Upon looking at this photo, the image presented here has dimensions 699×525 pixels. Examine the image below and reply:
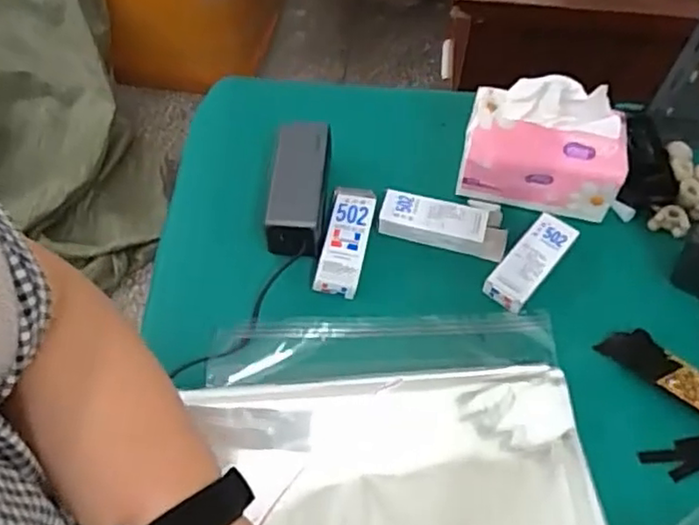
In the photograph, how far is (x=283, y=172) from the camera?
0.60m

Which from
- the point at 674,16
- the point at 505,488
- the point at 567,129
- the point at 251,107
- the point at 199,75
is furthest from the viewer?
the point at 199,75

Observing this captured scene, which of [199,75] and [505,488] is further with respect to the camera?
[199,75]

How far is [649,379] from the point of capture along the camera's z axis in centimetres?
55.3

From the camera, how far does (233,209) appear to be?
0.77m

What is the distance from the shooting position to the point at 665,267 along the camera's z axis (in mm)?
629

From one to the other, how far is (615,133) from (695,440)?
0.27 metres

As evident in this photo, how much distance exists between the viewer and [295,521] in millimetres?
487

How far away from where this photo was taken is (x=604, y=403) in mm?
552

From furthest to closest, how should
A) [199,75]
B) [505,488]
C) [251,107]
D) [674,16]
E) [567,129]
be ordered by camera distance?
[199,75]
[674,16]
[251,107]
[567,129]
[505,488]

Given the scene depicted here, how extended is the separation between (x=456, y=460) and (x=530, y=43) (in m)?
0.67

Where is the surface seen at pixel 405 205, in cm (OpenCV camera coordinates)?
(5.4, -5.5, 63.5)

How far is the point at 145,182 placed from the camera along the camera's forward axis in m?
1.52

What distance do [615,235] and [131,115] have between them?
1.45m

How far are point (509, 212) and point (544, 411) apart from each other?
0.21 meters

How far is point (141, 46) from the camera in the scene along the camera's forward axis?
64.88 inches

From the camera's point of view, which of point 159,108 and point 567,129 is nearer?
point 567,129

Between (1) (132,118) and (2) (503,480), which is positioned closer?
(2) (503,480)

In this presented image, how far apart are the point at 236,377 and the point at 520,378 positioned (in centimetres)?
23.6

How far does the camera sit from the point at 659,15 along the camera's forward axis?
846mm

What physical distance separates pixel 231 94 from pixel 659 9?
581mm

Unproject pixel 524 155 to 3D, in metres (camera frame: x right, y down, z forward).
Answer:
(0.162, -0.099, 0.606)

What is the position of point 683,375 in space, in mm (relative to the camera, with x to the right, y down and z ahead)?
(272, 91, 538)
